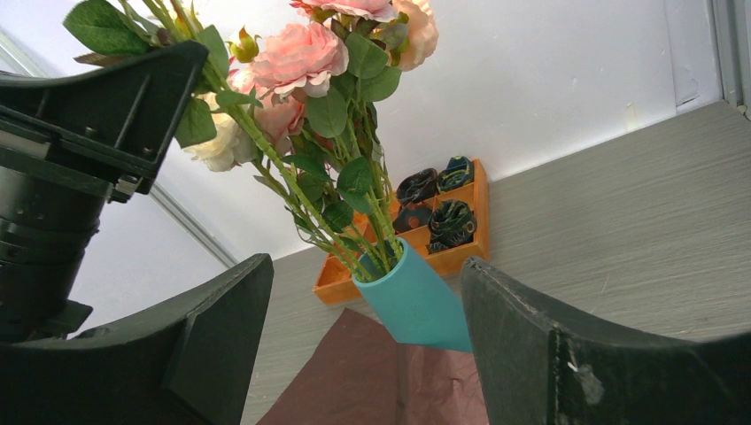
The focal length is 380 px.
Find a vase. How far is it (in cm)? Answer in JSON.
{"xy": [415, 305], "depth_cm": 38.8}
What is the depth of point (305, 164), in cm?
32.5
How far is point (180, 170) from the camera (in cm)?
98.7
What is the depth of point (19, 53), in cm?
87.0
